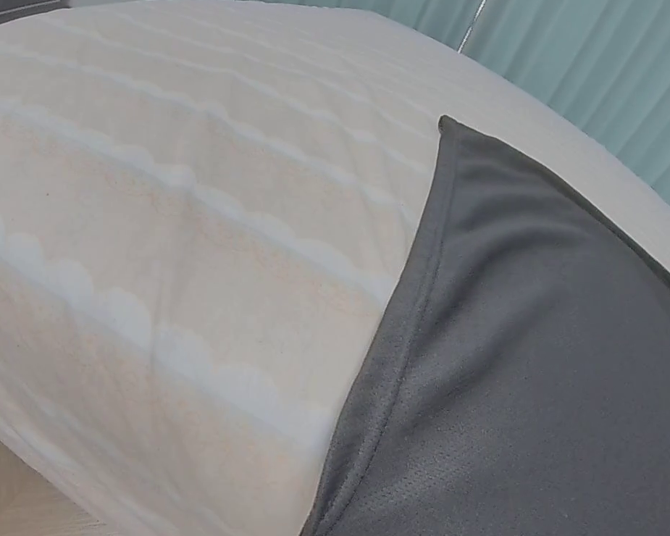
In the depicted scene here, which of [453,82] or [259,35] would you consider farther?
[453,82]

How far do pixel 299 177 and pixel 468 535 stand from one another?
7.64 inches

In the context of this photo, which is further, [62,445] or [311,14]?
[311,14]

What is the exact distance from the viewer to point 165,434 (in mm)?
122

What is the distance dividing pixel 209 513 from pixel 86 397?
2.91 inches

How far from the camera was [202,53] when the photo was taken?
1.119 ft

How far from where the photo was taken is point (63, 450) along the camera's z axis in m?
0.163

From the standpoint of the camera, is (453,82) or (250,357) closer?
(250,357)

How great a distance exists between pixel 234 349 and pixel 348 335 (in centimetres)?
4.6

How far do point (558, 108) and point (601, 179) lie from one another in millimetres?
1041

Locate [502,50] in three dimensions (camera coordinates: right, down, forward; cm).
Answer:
(67.0, -89.9, 142.0)

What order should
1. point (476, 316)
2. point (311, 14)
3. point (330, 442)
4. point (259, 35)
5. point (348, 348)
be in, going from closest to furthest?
1. point (330, 442)
2. point (348, 348)
3. point (476, 316)
4. point (259, 35)
5. point (311, 14)

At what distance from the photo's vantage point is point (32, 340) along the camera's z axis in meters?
0.126

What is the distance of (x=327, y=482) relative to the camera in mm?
100

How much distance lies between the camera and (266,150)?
0.231 meters

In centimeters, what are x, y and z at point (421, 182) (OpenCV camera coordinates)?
(6.2, -6.2, 27.7)

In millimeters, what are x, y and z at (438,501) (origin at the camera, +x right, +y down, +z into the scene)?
(37, 76, 109)

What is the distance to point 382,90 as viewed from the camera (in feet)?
1.368

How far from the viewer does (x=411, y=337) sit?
15.0 cm

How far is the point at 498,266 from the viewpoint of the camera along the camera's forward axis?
20.5 cm

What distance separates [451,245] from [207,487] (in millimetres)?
168

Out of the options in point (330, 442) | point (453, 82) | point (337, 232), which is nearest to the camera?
point (330, 442)

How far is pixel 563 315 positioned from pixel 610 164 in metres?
0.983
